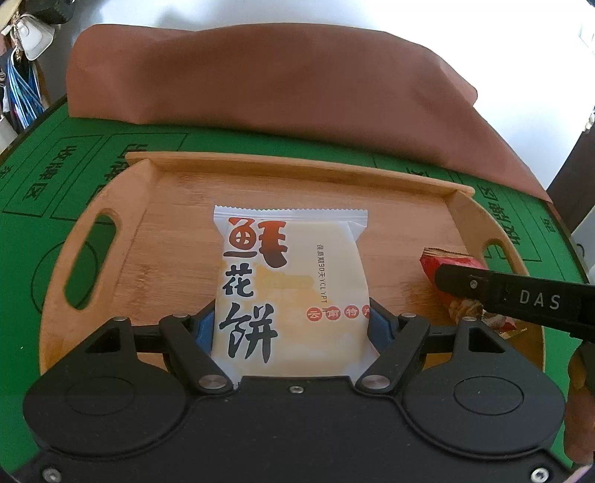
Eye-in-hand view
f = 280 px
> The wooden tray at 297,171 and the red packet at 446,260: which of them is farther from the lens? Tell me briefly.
The wooden tray.
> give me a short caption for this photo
a black gripper holding a wrapped snack over a wooden tray.
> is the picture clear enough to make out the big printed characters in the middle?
yes, the large characters in the middle are sharp enough to read.
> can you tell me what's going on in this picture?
a black gripper is holding a pale packet with chinese writing over a wooden tray on a green surface, with a shiny red packet off to the right and a brown cover behind.
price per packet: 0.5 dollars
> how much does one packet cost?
one packet costs 0.5 dollars.
